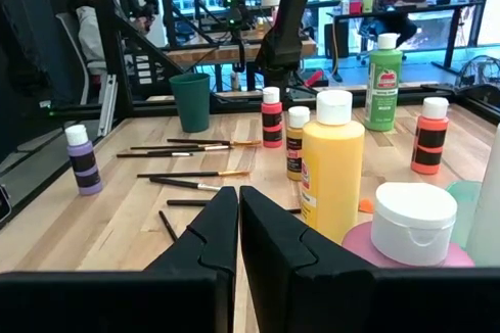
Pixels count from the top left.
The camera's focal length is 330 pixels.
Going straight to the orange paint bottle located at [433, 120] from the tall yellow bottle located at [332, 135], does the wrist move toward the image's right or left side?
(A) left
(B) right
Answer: (B) right
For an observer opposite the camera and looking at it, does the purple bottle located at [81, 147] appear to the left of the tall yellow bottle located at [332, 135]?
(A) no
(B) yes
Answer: (A) no
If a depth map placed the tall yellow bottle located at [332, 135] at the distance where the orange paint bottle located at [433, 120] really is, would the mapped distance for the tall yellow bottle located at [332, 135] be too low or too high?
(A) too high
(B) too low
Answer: (A) too high
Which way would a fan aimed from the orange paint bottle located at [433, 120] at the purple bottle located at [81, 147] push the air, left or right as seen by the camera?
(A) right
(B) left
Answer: (B) left
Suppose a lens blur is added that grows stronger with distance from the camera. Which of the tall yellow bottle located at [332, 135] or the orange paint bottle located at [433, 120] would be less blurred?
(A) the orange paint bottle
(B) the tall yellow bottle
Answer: (B) the tall yellow bottle
